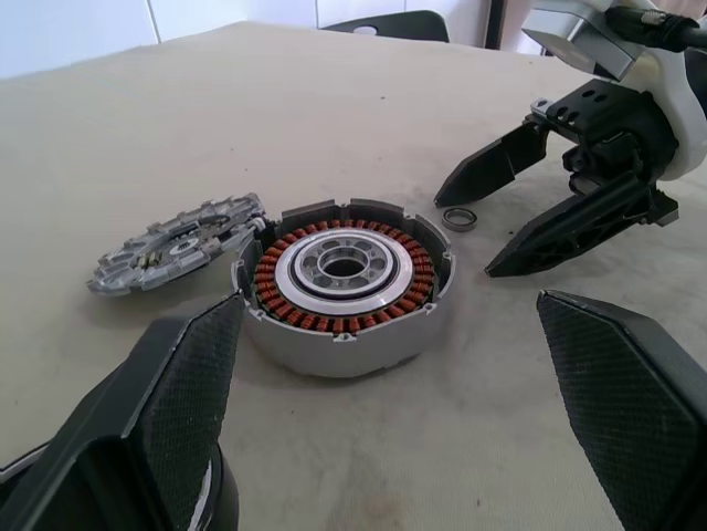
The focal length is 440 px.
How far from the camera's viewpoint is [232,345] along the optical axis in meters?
0.097

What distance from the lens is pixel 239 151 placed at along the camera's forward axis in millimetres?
327

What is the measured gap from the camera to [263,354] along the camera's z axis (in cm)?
18.1

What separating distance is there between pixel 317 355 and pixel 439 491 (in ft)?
0.194

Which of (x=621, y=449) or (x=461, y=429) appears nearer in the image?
(x=621, y=449)

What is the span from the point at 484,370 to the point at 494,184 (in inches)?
5.17

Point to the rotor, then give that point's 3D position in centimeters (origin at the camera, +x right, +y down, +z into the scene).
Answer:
[178,241], at (-8.9, -1.4, 22.6)

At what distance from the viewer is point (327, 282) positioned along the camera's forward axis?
18.3 centimetres

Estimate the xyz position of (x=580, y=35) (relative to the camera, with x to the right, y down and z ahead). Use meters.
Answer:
(0.092, -0.093, 0.172)

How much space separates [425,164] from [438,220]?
6.8cm

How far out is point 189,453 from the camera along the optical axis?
0.072 metres

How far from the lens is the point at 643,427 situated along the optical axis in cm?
6.6

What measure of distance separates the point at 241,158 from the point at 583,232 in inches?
9.02

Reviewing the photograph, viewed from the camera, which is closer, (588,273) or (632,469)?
(632,469)

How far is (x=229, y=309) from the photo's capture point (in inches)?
3.70

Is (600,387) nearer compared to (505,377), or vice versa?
(600,387)

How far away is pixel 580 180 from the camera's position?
0.756ft

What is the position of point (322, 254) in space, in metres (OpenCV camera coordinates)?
(-0.013, -0.006, 0.194)
